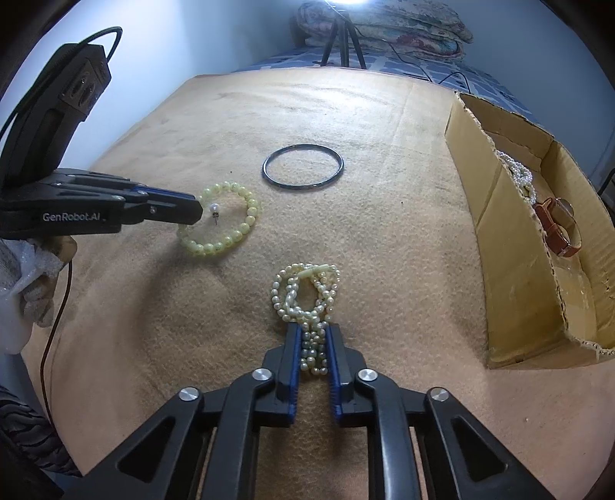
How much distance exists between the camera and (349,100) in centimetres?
27.2

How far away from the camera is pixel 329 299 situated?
128mm

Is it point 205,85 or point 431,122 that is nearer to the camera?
point 431,122

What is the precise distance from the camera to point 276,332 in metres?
0.125

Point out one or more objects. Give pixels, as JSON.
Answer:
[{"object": "bright lamp", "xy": [343, 2]}, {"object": "pearl bracelet", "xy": [308, 292]}]

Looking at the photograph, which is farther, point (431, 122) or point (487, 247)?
point (431, 122)

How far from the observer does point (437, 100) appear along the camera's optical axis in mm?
281

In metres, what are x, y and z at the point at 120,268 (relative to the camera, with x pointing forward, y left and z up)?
(0.160, 0.167, -0.001)

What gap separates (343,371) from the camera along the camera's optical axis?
77 mm

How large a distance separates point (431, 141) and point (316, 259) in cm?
19.9

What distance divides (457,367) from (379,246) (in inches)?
3.50

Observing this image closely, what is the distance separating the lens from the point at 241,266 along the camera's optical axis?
148 mm

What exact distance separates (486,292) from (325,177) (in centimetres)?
14.8

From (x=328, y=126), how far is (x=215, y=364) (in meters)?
0.250

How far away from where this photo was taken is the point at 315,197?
0.565 feet

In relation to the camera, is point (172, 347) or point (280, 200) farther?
point (280, 200)

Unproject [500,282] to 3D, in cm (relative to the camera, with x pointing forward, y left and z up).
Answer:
(10.2, -10.8, -0.9)

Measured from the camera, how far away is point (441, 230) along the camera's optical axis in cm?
14.9
